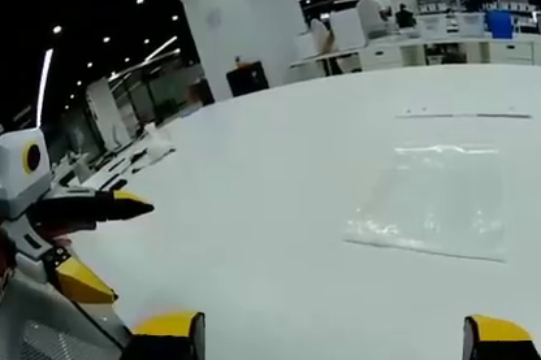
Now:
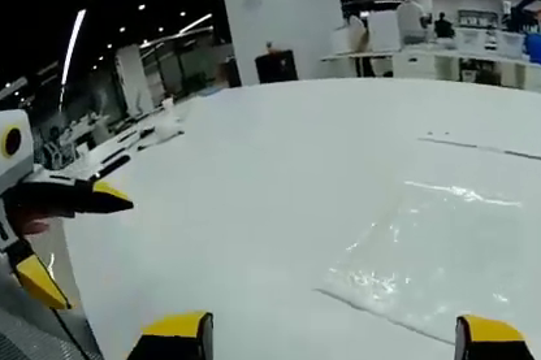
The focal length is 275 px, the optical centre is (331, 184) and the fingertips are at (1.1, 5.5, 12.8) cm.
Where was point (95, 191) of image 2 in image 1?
[117, 198]
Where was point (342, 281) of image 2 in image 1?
[359, 229]
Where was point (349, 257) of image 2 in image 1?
[359, 214]
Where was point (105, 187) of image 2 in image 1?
[126, 194]
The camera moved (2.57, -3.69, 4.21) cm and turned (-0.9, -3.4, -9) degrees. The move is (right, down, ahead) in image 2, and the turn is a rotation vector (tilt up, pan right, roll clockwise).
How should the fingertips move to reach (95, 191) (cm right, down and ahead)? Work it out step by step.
In image 1: (117, 198)
Lens distortion: too large to triangulate
Depth ≈ 19.0 cm
Right of the camera ≈ -22.5 cm
Down from the camera ≈ 0.7 cm
From the fingertips = (right, down, depth) - fingertips = (-22.5, 0.7, 19.0) - (1.1, 5.5, 12.8) = (-23.6, -4.8, 6.2) cm
Between the fingers? no
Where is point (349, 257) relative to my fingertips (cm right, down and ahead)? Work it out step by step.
In image 1: (359, 214)
Lens distortion: small
With the camera's turn undone = (359, 214) rotated by (0.9, 3.4, 9) degrees = (371, 215)
Parallax in y = 215 - 257 = -42 px
Pixels from centre = 215 - 184 = 31 px
Depth = (focal length × move down - pixels from centre × move ahead) / parallax = (275 × (-3.69) - 31 × 4.21) / (-42) = (-1014.75 - 130.51) / (-42) = -1145.26 / (-42) = 27.3 cm
Right of the camera ≈ 1.8 cm
Down from the camera ≈ 7.6 cm
From the fingertips = (right, down, depth) - fingertips = (1.8, 7.6, 27.3) - (1.1, 5.5, 12.8) = (0.7, 2.1, 14.5) cm
Between the fingers? no
